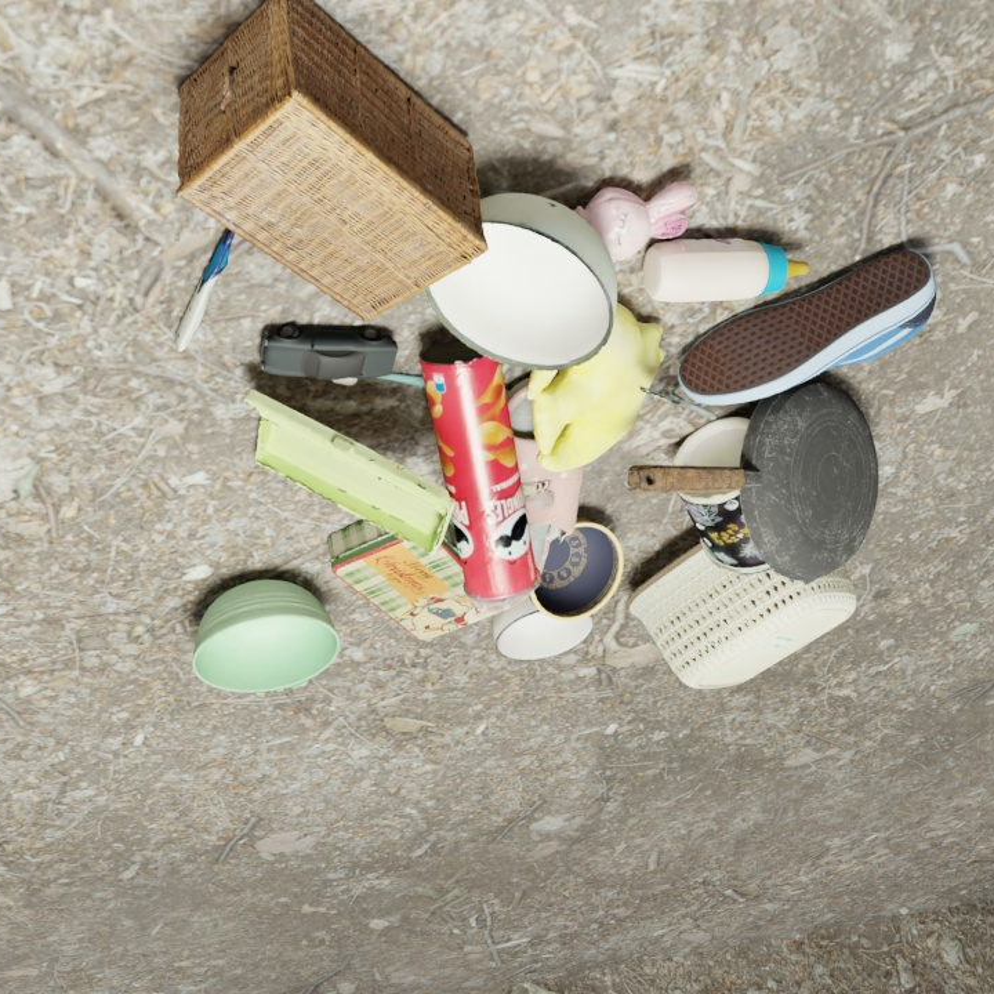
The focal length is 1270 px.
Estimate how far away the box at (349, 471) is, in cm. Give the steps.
Opposite edges: (245, 401), (451, 511)
Actual size across the line of sight: about 20.0 cm
Size in pixels = sqrt((451 - 245)^2 + (511 - 401)^2) = 234 px
Distance = focal length * actual size / size in pixels = 1270 * 20.0 / 234 = 108.5 cm
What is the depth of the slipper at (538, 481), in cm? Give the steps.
Opposite edges: (533, 376), (484, 614)
Actual size across the line of sight: about 23.3 cm
Size in pixels = sqrt((533 - 484)^2 + (614 - 376)^2) = 243 px
Distance = focal length * actual size / size in pixels = 1270 * 23.3 / 243 = 121.8 cm
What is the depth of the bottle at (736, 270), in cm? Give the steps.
Opposite edges: (642, 272), (808, 266)
Actual size across the line of sight: about 14.0 cm
Size in pixels = sqrt((808 - 642)^2 + (272 - 266)^2) = 166 px
Distance = focal length * actual size / size in pixels = 1270 * 14.0 / 166 = 107.1 cm
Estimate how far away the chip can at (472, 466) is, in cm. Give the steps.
Opposite edges: (447, 332), (495, 603)
Actual size across the line of sight: about 24.1 cm
Size in pixels = sqrt((495 - 447)^2 + (603 - 332)^2) = 275 px
Distance = focal length * actual size / size in pixels = 1270 * 24.1 / 275 = 111.3 cm
